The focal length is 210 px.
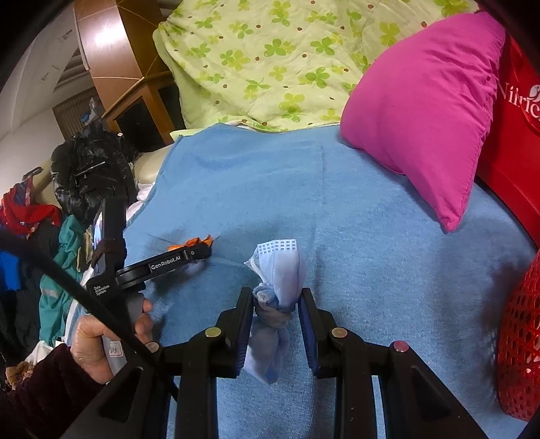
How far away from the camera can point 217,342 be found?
73 millimetres

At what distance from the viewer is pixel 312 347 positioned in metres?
0.076

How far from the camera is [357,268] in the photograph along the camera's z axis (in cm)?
20.0

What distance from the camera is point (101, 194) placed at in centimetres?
51.6

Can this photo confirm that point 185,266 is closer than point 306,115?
Yes

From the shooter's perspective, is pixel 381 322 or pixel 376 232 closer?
pixel 381 322

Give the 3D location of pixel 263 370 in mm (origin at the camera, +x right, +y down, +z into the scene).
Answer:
(-6, 82, 110)

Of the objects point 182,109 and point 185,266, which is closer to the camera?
point 185,266

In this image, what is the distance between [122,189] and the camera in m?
0.584

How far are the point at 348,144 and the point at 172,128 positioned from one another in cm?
85.4

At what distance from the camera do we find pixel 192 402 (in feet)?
0.138

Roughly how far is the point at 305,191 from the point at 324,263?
0.140 meters

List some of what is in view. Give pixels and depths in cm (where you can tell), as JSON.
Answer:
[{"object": "red basket", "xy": [520, 338]}, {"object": "mask", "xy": [278, 290], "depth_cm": 11.6}, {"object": "pink pillow", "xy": [425, 101], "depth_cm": 15.9}]

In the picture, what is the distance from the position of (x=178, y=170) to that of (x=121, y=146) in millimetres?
466

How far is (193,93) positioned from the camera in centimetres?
78.0

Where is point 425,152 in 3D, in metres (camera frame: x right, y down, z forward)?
(0.185, -0.104, 0.186)

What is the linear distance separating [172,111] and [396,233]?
1.091 meters

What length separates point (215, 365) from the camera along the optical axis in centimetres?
6.4
